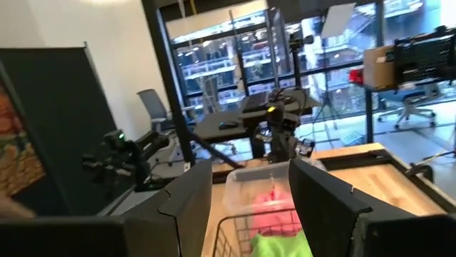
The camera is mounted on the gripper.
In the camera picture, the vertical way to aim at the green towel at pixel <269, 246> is down.
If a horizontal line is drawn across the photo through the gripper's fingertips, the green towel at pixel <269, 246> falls below it.
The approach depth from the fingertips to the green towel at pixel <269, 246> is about 9.0 inches.
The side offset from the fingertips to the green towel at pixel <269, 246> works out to 2.3 inches to the right.
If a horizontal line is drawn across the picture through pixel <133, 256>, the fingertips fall above it.
